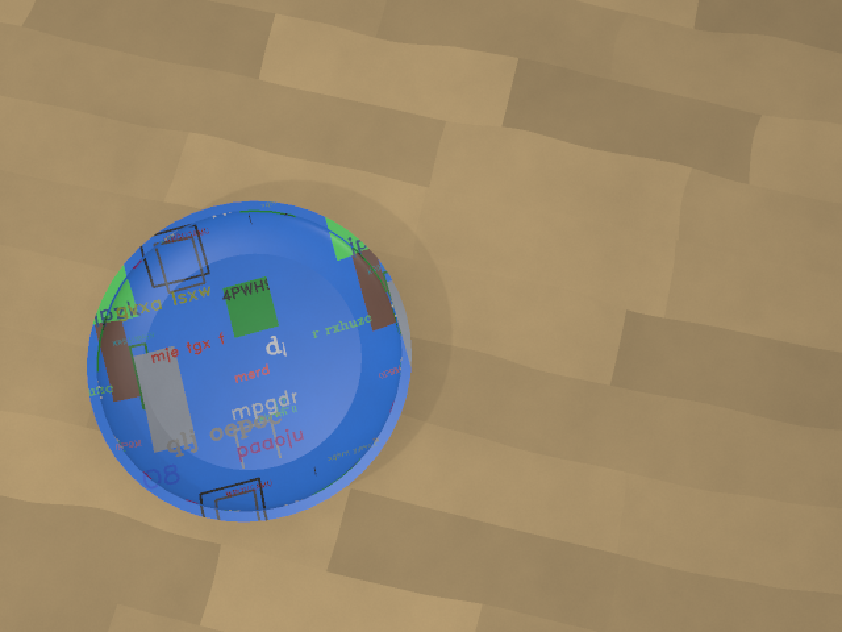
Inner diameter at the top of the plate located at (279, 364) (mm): 155
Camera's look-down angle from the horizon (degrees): 77
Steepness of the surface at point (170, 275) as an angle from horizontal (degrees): 16
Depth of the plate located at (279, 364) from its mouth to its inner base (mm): 9
